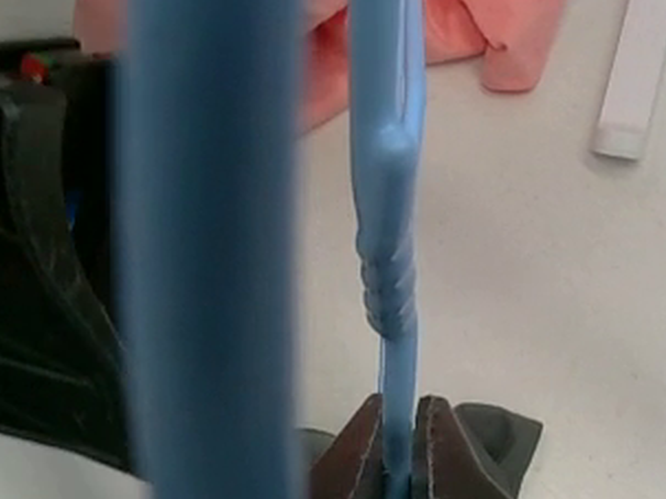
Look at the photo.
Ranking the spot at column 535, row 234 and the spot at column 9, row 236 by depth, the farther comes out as the spot at column 535, row 234.
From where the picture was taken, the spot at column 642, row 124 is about 50cm away.
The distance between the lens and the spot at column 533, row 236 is 50cm.
